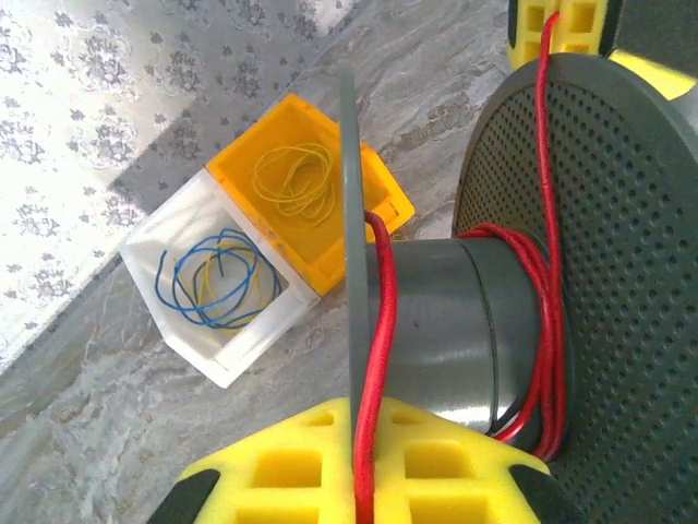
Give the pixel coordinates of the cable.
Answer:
(552, 219)

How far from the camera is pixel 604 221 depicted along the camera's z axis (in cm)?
10.5

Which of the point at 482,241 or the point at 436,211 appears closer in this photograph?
the point at 482,241

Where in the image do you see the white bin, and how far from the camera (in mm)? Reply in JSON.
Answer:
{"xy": [267, 333], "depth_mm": 387}

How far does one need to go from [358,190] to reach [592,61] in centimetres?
8.1

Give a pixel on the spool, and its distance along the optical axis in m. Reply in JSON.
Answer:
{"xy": [436, 329], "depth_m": 0.124}

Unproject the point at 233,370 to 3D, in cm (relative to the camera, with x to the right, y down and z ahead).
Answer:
(-10.9, 9.7, 38.6)

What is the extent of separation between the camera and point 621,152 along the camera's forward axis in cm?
9.9

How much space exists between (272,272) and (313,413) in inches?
14.37

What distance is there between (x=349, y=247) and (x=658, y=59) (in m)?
0.115

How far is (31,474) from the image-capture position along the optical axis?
44.6 cm

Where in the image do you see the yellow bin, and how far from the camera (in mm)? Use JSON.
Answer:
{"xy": [382, 189], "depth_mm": 405}

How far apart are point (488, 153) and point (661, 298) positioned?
4.02 inches

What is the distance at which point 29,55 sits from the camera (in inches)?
15.33

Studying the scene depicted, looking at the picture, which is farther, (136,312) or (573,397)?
(136,312)

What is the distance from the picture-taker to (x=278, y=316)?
0.387 metres

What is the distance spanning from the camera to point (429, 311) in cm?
12.6

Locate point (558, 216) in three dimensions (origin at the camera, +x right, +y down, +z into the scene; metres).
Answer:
(0.061, -0.014, 0.126)

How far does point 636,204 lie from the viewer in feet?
0.310

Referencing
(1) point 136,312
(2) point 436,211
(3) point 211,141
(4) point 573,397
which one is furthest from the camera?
(3) point 211,141

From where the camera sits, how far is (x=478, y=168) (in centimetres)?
18.5
